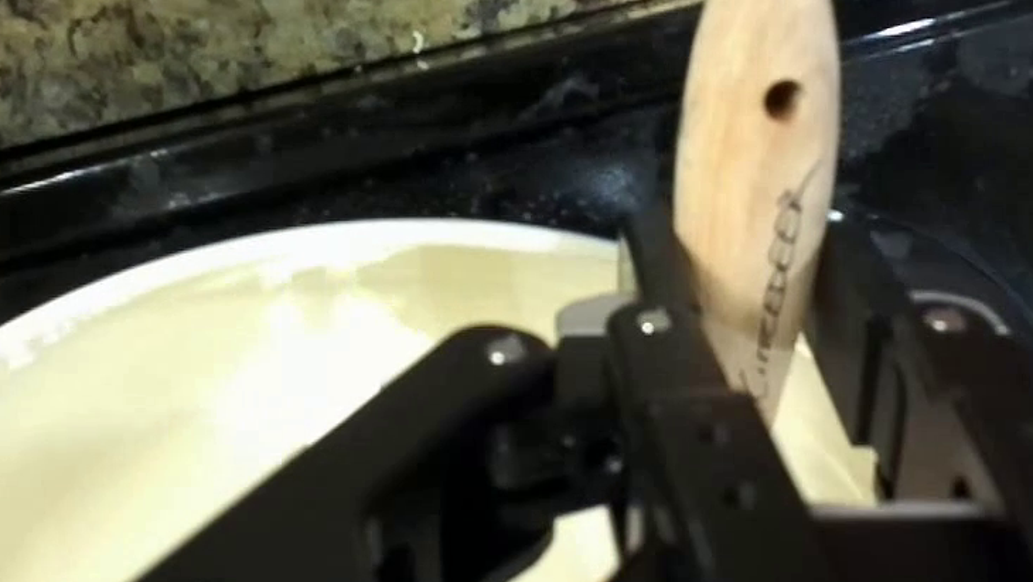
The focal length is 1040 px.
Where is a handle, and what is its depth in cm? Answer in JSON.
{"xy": [763, 70], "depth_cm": 14.3}
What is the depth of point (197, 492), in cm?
24.1
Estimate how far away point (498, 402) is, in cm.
11.0
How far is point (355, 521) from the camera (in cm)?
9.2
